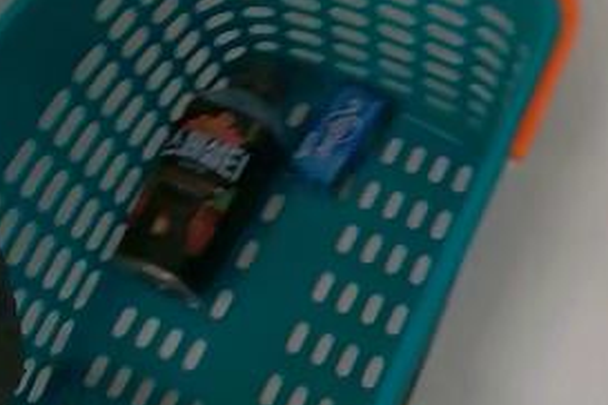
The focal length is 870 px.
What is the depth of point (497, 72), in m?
0.524
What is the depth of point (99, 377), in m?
0.559
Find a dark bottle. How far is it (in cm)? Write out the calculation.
Pixel: (210, 174)
Edges: (162, 145), (261, 197)
Span in pixels = √((261 - 162)² + (197 - 145)²) = 112 px
True span ≈ 7.1 cm
Distance = focal length × true span / span in pixels = 870 × 7.1 / 112 = 55.2 cm
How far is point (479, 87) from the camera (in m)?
0.554
